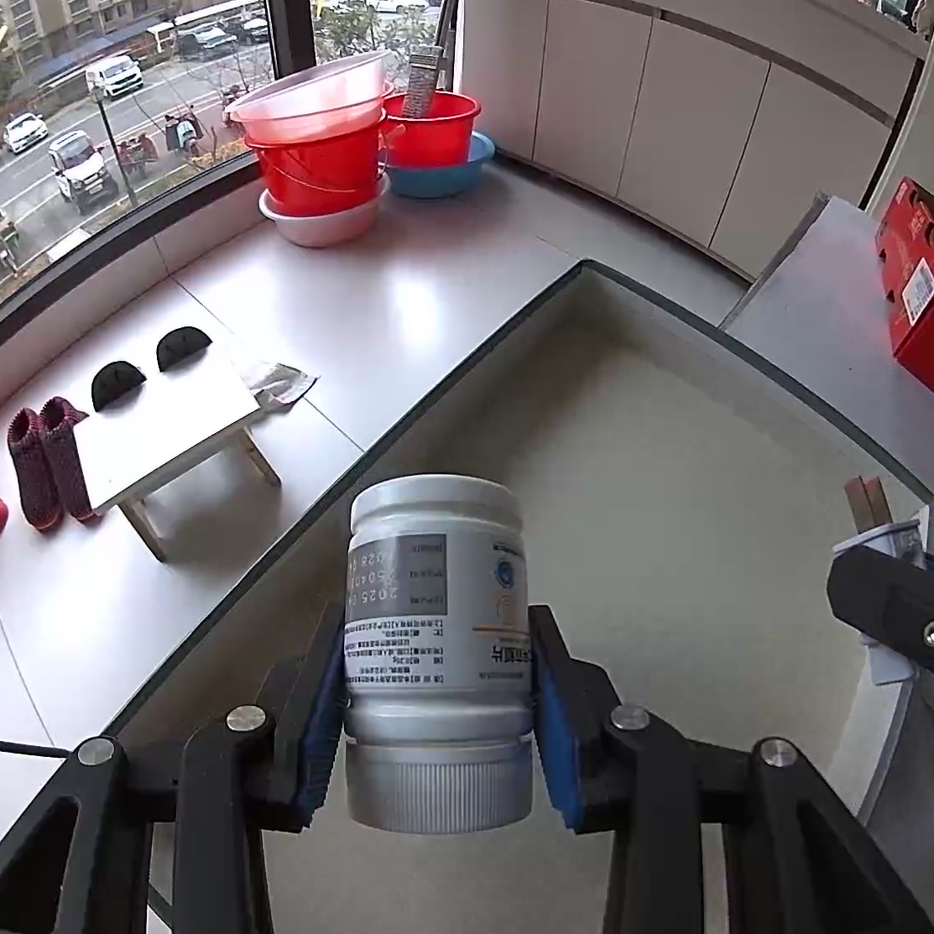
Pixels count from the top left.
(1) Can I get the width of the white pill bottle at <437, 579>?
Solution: Somewhere near 0.036 m.
